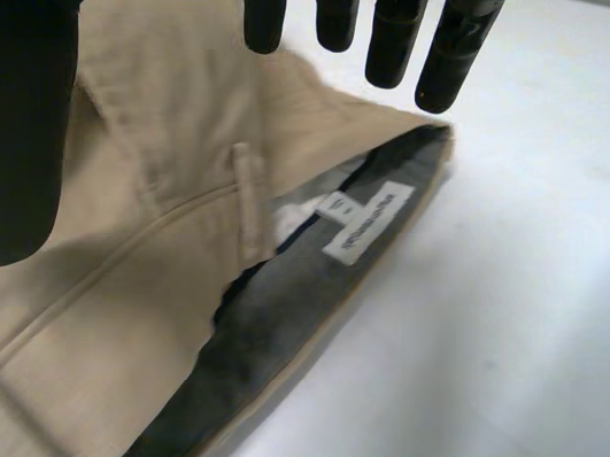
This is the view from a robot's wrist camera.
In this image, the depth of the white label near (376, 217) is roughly 24.3 cm.
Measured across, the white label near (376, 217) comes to 1.6 cm.
